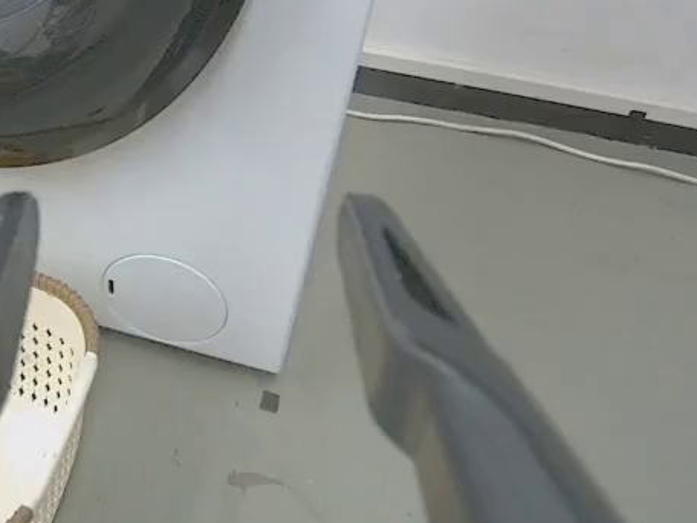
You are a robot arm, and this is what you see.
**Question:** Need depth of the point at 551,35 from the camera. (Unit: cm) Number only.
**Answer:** 101.5

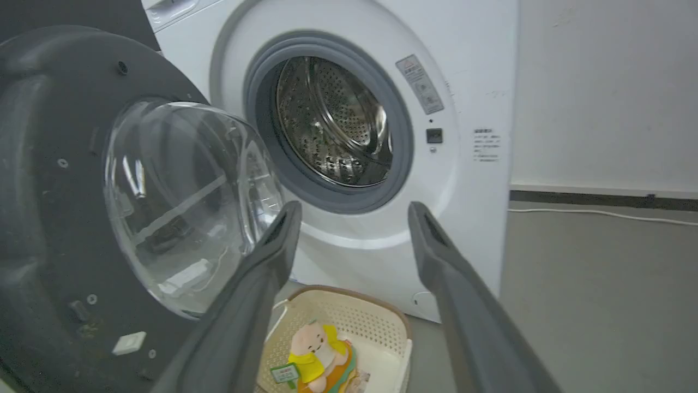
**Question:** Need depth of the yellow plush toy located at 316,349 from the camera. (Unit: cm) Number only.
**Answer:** 51.5

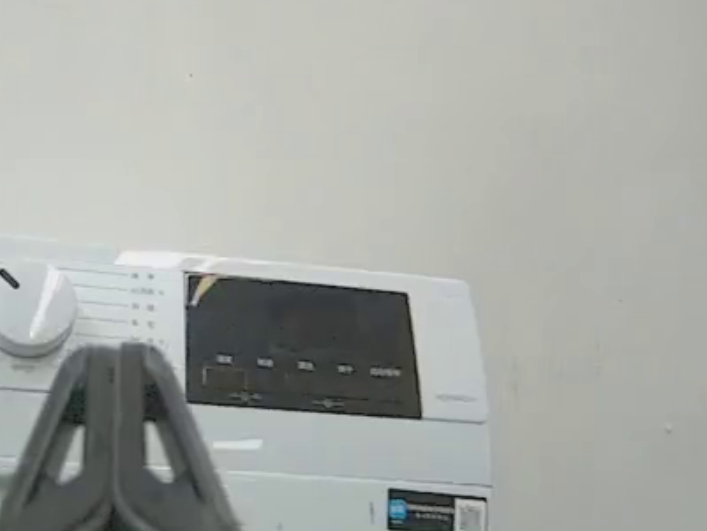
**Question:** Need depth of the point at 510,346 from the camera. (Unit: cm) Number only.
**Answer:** 113.6

